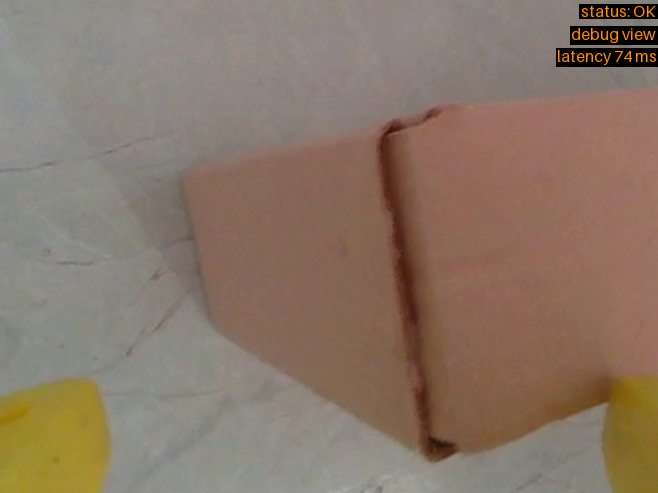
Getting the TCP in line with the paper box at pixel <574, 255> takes 1.1 inches right and 0.8 inches up.
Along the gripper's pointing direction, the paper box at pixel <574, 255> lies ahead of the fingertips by 0.3 inches.
